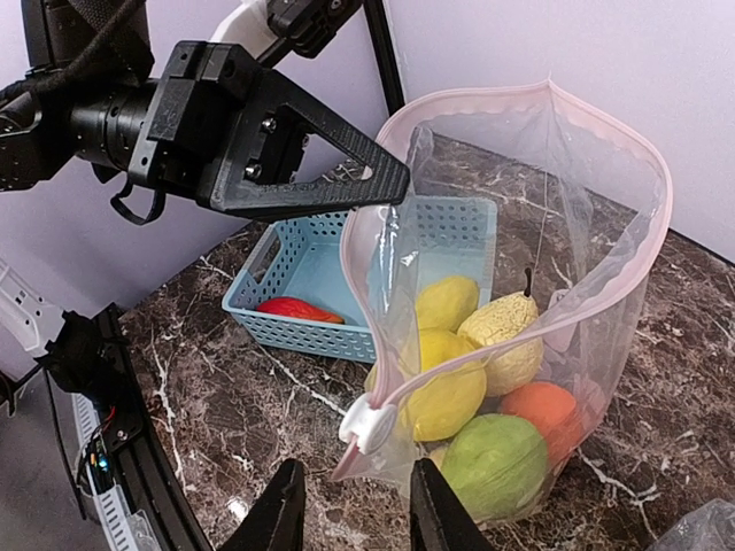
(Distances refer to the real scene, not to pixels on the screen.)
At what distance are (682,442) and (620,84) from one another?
1.523ft

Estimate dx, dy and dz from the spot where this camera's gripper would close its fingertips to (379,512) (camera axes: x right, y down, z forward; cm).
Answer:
(2.1, 16.8, 22.7)

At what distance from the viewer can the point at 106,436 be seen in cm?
42.6

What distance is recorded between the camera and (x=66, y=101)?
17.2cm

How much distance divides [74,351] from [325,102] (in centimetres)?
62.6

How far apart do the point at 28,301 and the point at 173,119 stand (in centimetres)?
38.8

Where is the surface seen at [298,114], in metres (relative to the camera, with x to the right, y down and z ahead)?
(-0.025, -0.069, 0.157)

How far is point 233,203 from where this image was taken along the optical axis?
0.514ft

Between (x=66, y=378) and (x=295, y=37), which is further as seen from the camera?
(x=66, y=378)

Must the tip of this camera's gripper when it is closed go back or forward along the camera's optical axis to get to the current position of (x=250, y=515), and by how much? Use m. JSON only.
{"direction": "back", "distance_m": 0.027}

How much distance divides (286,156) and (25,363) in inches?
29.25

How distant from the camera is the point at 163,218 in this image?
2.111 feet

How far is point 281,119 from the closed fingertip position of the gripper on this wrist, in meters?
0.143

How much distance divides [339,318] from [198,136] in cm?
33.5

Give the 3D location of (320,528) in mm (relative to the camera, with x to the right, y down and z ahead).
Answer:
(-34, 239, 320)

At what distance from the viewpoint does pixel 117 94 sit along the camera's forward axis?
166mm

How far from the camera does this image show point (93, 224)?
0.562m

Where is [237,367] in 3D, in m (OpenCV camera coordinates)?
(-0.152, 0.116, 0.476)

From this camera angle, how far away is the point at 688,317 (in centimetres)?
35.9

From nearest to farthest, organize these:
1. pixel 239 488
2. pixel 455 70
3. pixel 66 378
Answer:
1. pixel 239 488
2. pixel 66 378
3. pixel 455 70

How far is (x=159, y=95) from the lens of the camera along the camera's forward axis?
132 mm

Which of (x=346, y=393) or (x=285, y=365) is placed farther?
(x=285, y=365)

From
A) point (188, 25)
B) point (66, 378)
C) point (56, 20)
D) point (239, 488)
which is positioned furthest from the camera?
point (188, 25)

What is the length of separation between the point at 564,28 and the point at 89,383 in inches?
32.34

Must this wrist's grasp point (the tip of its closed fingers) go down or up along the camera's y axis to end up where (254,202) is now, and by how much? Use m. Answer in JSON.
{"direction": "up", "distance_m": 0.082}

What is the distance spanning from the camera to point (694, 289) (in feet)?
1.246
